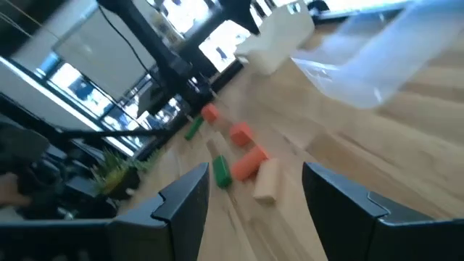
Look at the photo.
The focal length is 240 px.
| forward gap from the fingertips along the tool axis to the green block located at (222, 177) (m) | 0.247 |
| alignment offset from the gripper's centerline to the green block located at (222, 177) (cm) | left by 3.3, down by 15.7 |
